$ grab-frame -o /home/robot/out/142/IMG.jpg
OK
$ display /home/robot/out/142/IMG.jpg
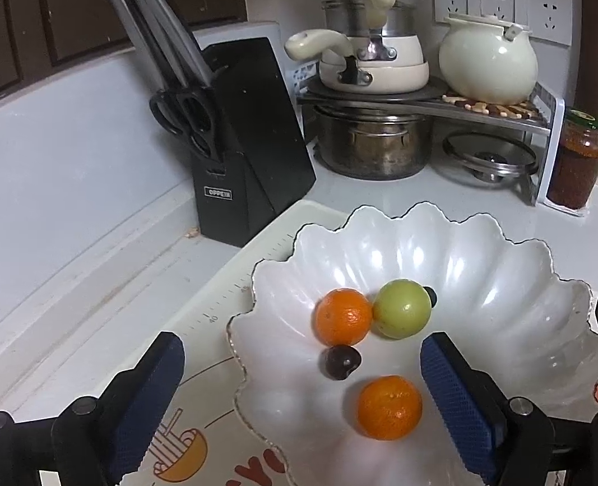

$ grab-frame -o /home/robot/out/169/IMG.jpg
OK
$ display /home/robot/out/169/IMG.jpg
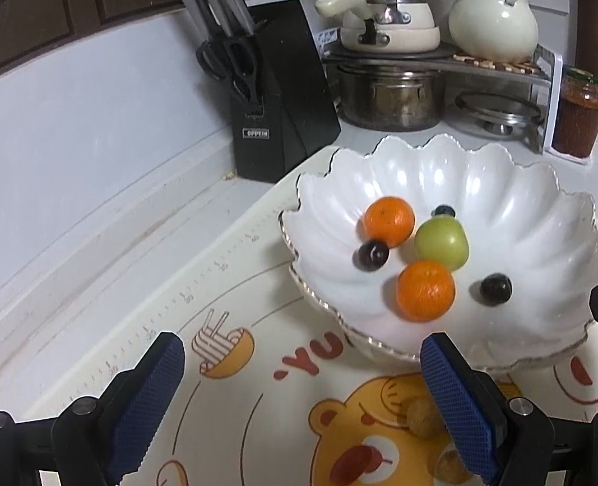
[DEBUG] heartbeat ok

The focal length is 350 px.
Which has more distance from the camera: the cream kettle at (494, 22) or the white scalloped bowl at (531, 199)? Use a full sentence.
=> Of the white scalloped bowl at (531, 199) and the cream kettle at (494, 22), the more remote from the camera is the cream kettle.
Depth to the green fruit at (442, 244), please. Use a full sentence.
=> The camera is separated from the green fruit at (442, 244) by 25.5 centimeters.
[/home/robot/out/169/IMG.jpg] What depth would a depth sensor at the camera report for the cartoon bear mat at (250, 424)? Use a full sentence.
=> Along the camera's viewing axis, the cartoon bear mat at (250, 424) is 21.0 centimeters out.
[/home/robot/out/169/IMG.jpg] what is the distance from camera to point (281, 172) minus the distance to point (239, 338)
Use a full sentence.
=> The depth of point (281, 172) exceeds that of point (239, 338) by 16.9 centimeters.
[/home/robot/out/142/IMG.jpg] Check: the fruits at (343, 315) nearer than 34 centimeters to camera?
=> yep
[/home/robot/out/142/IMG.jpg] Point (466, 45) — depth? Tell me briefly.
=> The camera sees point (466, 45) at a depth of 38.4 centimeters.
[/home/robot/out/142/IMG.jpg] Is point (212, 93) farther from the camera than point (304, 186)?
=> nope
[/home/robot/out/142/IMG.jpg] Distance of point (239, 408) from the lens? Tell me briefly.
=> The depth of point (239, 408) is 17.6 centimeters.
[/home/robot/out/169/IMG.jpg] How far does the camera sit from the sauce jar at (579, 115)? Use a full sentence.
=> Relative to the camera, the sauce jar at (579, 115) sits at a depth of 38.0 centimeters.
